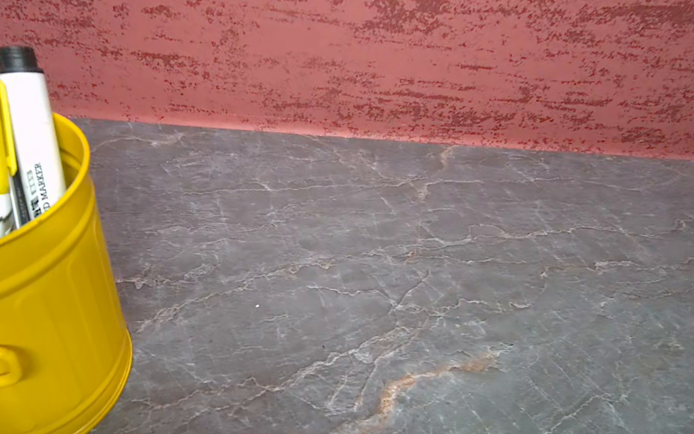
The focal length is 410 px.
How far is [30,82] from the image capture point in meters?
0.139

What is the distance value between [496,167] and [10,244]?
425mm

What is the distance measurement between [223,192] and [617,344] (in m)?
0.290

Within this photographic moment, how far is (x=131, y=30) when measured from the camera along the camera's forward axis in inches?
14.38

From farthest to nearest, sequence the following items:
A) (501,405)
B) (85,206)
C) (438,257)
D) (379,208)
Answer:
1. (379,208)
2. (438,257)
3. (501,405)
4. (85,206)

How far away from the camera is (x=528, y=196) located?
41.8 centimetres

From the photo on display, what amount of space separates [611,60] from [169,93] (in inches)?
17.33

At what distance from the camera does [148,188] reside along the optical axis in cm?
31.2

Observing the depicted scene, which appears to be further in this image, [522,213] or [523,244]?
[522,213]

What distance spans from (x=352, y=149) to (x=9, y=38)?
13.45 inches

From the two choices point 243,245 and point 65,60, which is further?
point 65,60

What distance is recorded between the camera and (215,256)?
27.3 cm

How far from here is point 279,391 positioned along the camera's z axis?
0.689 ft

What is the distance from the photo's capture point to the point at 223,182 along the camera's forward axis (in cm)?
34.0

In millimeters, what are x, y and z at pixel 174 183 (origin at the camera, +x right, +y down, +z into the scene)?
(-145, -26, 324)

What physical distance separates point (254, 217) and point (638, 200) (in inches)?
14.35

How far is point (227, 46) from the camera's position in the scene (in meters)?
0.392

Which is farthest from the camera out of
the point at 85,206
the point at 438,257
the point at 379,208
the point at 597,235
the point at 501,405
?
the point at 597,235

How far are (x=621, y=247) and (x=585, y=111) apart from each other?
18.4 cm

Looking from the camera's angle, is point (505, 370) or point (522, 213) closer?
point (505, 370)

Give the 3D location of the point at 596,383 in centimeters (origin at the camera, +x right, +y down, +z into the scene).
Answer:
(14.2, 9.3, 26.9)

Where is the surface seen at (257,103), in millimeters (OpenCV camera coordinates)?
(-97, -110, 431)

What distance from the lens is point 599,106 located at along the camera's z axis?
0.516m
